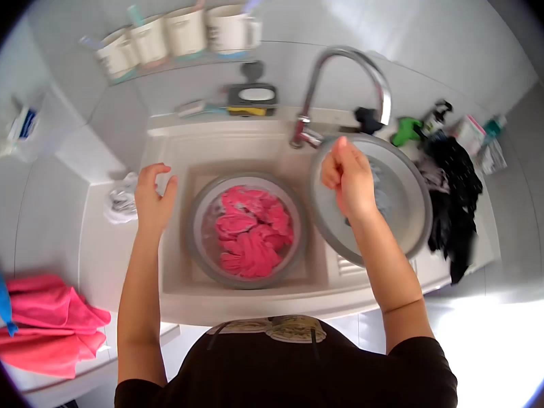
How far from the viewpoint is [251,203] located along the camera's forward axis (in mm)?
704

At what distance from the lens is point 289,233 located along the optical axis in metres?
0.68

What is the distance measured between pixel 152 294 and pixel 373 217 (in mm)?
378

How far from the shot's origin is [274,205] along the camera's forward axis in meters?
0.70

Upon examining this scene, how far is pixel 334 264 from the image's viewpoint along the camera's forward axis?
1.767 ft

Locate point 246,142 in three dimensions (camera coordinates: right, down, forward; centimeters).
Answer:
(-8.2, -19.8, 65.1)

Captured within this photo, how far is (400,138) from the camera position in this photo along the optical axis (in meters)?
0.66

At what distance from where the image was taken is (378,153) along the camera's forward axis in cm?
70.1

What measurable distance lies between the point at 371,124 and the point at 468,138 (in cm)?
55.2

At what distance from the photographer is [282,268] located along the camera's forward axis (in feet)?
2.02

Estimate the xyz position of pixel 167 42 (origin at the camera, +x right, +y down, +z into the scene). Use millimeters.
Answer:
(-214, -326, 286)

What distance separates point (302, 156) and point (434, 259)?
572 mm

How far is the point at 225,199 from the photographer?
27.69 inches

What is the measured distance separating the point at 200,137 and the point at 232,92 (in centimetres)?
20.4

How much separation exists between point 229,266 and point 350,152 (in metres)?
0.52

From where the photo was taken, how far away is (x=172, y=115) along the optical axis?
1.849ft

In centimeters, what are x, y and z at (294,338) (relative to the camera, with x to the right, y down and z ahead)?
(2.9, 17.7, 23.2)

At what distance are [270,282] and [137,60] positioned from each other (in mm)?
681
